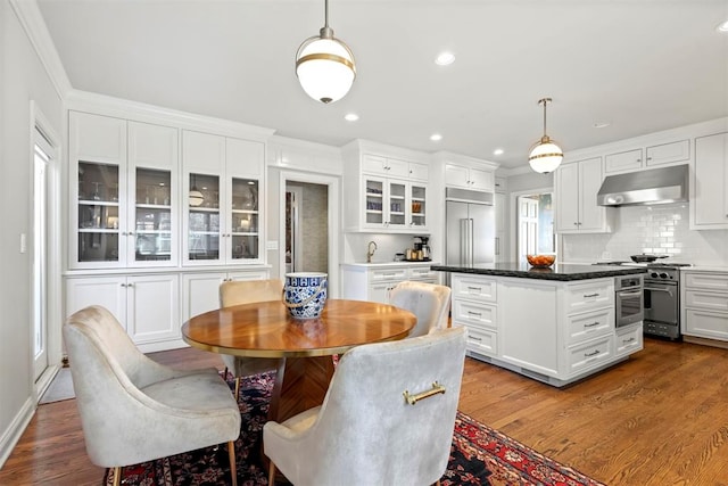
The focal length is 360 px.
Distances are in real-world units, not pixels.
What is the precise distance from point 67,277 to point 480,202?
5.40 meters

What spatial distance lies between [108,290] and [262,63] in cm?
256

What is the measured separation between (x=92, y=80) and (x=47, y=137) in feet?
2.07

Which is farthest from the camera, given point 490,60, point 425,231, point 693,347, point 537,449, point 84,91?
point 425,231

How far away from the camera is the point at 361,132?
4520 millimetres

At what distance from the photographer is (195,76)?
9.71 feet

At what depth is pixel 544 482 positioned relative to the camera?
1.64 meters

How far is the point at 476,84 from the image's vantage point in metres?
3.16

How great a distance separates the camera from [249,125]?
413 centimetres

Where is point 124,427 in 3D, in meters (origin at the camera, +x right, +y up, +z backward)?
(-0.82, -0.63, -1.22)

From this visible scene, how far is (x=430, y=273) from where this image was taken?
5.40 m

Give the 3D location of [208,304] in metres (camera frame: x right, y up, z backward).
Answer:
(-1.69, -0.67, -3.89)

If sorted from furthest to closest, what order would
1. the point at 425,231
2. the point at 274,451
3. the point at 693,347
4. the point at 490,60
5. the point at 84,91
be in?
the point at 425,231 > the point at 693,347 > the point at 84,91 > the point at 490,60 > the point at 274,451

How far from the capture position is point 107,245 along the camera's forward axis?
3.46 meters

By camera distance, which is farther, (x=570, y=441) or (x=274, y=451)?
(x=570, y=441)

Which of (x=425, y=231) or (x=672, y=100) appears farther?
(x=425, y=231)

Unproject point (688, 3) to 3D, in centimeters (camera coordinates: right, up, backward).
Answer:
(192, 142, -212)

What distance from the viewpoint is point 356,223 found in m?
4.96

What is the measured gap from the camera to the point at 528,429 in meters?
2.11

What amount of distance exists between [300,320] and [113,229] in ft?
9.36

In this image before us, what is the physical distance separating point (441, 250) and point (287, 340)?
14.4 feet

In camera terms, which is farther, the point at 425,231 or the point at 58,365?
the point at 425,231

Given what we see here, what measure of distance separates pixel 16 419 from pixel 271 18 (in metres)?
2.79
